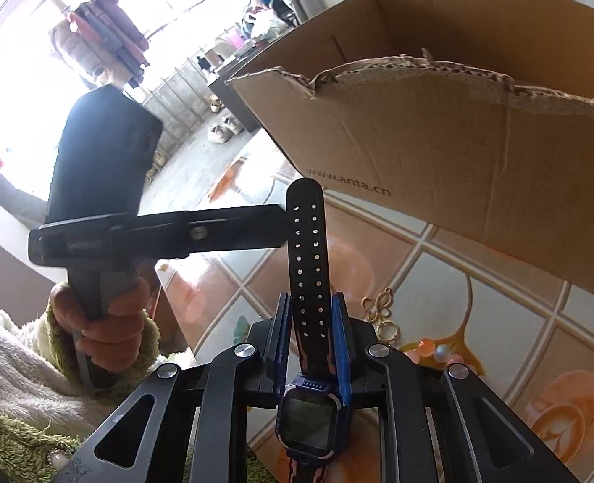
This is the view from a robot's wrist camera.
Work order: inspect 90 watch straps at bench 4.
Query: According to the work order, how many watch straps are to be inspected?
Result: 90 watch straps
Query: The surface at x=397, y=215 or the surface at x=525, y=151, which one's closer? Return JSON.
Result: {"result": "surface at x=525, y=151"}
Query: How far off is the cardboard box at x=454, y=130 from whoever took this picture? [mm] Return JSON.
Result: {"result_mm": 74}
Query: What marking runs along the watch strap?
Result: Rows of small light dots
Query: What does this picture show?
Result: A black gripper holds the strap of a dark smartwatch over a tiled surface, with an open cardboard box behind it and a hand gripping a black handle at the left.
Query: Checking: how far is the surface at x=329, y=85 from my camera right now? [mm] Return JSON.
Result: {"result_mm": 94}
